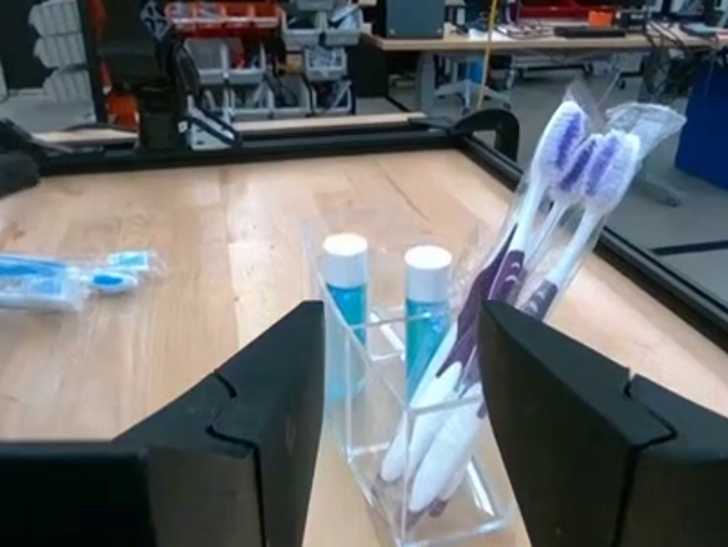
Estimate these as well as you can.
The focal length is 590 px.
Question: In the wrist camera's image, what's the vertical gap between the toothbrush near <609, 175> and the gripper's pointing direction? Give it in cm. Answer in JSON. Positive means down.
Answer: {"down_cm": -0.1}

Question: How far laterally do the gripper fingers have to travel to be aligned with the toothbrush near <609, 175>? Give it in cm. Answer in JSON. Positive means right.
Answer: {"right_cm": 7.9}

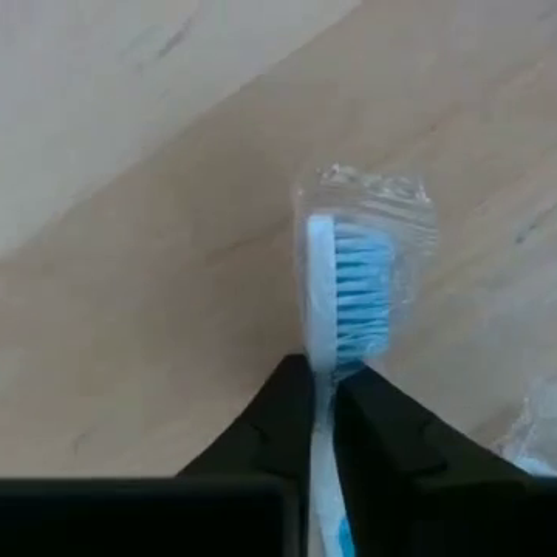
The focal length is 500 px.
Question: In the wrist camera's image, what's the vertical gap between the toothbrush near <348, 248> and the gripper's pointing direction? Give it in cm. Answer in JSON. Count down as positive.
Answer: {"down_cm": -3.1}

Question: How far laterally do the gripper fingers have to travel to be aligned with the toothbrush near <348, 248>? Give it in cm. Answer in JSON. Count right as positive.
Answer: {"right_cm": 0.4}

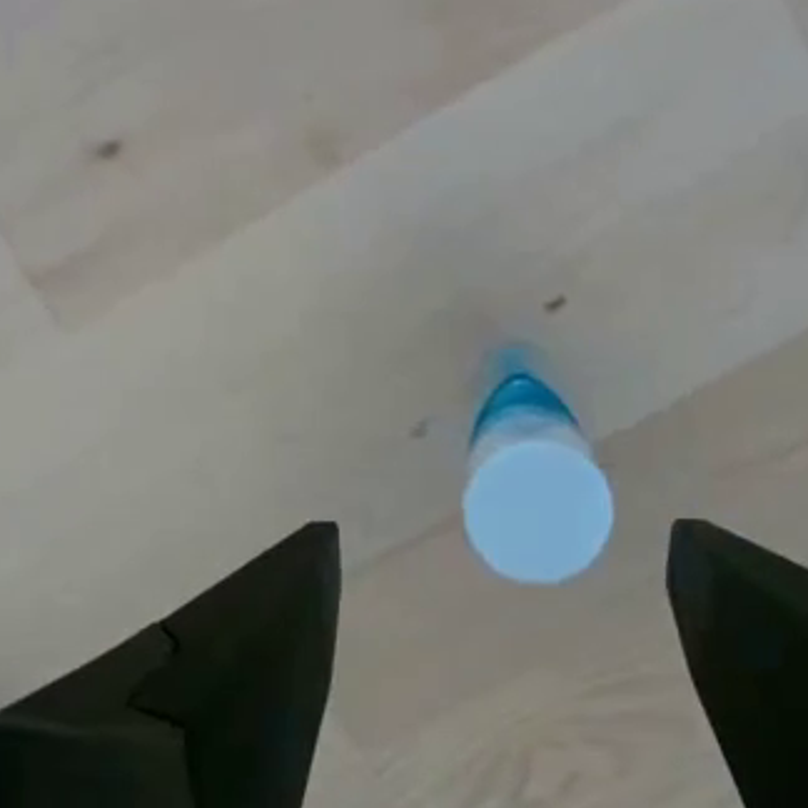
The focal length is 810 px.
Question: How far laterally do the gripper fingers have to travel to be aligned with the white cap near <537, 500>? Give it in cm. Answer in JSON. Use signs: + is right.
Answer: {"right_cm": 0.8}

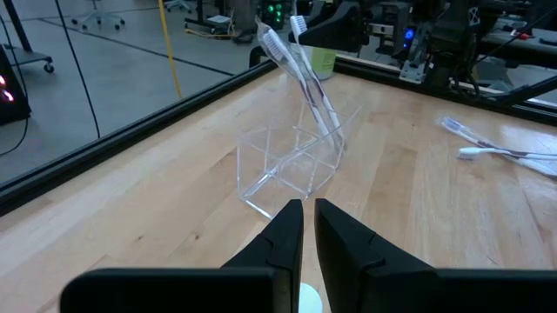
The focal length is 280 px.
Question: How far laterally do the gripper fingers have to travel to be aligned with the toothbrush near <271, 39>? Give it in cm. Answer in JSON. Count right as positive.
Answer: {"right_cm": -2.1}

